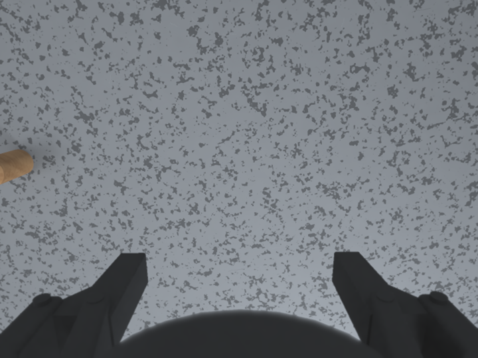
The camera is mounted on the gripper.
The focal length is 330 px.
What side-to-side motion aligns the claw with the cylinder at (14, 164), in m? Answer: left by 0.184m
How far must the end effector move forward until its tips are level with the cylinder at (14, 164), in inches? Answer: ~5.9in
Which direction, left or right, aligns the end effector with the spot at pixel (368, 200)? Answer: right
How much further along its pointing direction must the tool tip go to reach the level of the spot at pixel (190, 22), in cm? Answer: ~17.6cm
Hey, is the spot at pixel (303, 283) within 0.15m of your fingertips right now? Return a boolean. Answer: false
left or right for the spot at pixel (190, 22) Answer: left
